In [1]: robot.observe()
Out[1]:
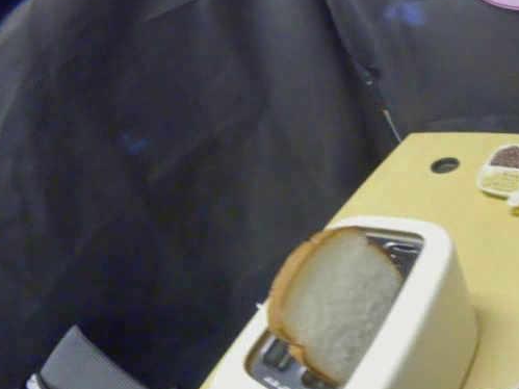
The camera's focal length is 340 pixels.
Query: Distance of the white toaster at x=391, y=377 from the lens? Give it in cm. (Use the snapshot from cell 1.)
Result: 14.5
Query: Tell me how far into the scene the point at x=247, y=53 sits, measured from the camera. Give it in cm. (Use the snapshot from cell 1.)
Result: 76.9
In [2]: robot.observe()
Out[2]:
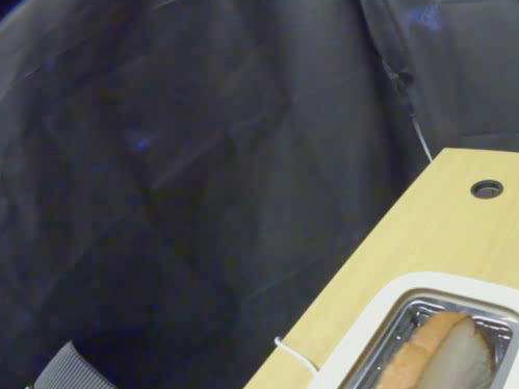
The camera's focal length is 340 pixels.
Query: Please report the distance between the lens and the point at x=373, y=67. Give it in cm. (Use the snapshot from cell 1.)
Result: 82.3
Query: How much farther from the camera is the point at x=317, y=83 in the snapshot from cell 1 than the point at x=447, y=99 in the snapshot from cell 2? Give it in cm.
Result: 11.3
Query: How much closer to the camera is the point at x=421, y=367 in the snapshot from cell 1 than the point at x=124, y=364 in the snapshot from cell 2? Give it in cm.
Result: 44.1
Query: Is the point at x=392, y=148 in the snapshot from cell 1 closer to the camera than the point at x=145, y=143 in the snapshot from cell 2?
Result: no
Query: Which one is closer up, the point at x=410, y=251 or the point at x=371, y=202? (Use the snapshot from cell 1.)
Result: point at x=410, y=251
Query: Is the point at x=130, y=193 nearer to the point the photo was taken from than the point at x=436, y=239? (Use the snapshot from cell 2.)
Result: no
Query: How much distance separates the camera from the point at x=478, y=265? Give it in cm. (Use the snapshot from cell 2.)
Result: 35.0
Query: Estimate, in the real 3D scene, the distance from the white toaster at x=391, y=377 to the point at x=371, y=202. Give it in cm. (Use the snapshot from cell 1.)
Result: 47.5
